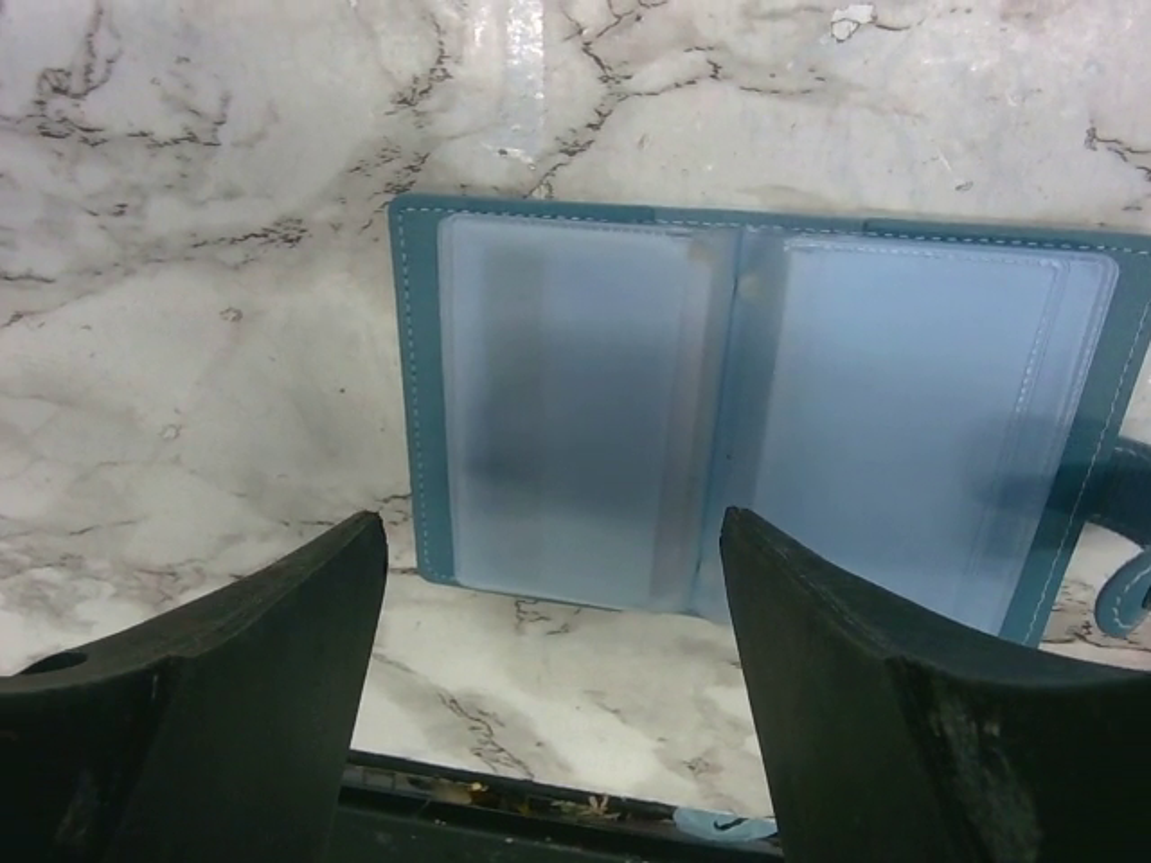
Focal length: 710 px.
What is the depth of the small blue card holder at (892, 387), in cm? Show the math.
Real span ~ 15.8 cm
Edge pixels: (405, 399), (1116, 440)
Apparent span = sqrt((1116 - 405)**2 + (440 - 399)**2) = 712 px
Depth = focal length * real span / apparent span = 710 * 15.8 / 712 = 15.8 cm
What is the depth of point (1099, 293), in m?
0.13
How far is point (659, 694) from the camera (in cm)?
20.4
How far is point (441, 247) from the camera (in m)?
0.15
